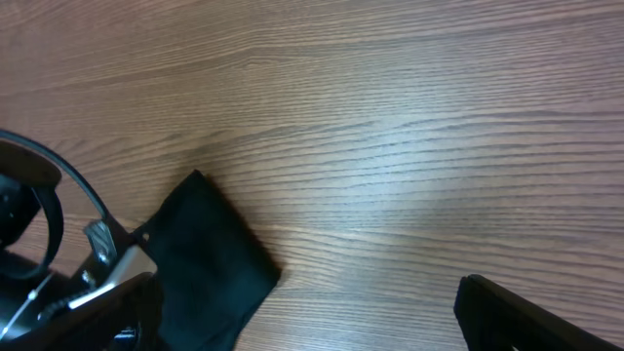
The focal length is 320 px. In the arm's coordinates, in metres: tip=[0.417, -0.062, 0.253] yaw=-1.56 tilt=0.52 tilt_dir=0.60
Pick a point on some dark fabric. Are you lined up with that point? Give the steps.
Dark fabric: at (217, 276)
Spot straight below the gripper: (383, 207)
Offset right in the picture ≈ -0.194 m
Offset up in the picture ≈ -0.089 m
Picture right, in the arm's axes = (cos(yaw), sin(yaw)) = (cos(-1.56), sin(-1.56)) = (0.011, -1.000)
Picture up, in the arm's axes = (-sin(yaw), cos(yaw)) = (1.000, 0.011)
Move = offset right × picture right + offset up × picture up = -0.194 × (0.011, -1.000) + (-0.089) × (1.000, 0.011) = (-0.091, 0.193) m
New position = tip + move = (0.417, -0.062) + (-0.091, 0.193) = (0.326, 0.131) m
Distance to move = √((-0.091)² + 0.193²) = 0.213 m
Lined up (within 0.02 m)? 0.213 ≥ 0.02, so no
